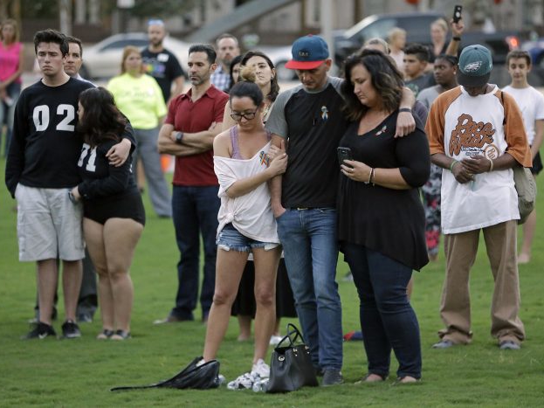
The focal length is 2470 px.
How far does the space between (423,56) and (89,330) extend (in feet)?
15.6

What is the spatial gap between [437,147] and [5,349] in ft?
12.1

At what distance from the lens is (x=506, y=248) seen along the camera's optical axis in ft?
57.7

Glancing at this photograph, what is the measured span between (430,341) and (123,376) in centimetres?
297

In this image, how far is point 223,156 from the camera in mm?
15930

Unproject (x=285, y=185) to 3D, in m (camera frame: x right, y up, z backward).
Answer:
(0.08, 0.12, -15.67)

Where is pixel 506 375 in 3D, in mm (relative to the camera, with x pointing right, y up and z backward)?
(1523, -1114, -16110)

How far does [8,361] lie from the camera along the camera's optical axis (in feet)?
58.5

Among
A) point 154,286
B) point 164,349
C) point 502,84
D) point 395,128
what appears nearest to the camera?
point 395,128

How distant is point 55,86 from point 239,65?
150 cm

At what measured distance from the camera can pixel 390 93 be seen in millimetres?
14938

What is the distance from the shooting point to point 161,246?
94.5 ft

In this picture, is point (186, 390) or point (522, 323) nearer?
point (186, 390)

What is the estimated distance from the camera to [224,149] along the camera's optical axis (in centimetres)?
1594

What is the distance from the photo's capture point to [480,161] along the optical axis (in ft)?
56.0

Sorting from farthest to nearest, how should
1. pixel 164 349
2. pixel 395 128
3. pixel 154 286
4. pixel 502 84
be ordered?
pixel 502 84, pixel 154 286, pixel 164 349, pixel 395 128

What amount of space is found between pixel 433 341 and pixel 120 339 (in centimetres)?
250

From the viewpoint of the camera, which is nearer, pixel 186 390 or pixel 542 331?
pixel 186 390

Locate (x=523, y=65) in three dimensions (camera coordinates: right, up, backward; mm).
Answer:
(2256, 1246, -22204)

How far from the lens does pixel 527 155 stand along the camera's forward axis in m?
17.3

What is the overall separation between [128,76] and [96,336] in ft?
36.9

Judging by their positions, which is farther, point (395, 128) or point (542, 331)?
point (542, 331)

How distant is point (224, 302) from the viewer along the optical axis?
52.3 feet
